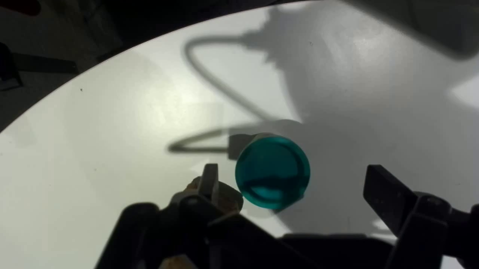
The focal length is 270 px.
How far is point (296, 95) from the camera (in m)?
0.23
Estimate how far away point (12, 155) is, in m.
0.24
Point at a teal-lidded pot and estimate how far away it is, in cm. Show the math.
Location: (271, 171)
Opposite edges: (238, 158), (307, 185)
Apparent size = √((307 - 238)² + (185 - 158)²) = 74 px
True size ≈ 5.0 cm
Distance from the camera = focal length × true size / apparent size = 270 × 5.0 / 74 = 18.2 cm
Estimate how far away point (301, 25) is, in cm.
21.8
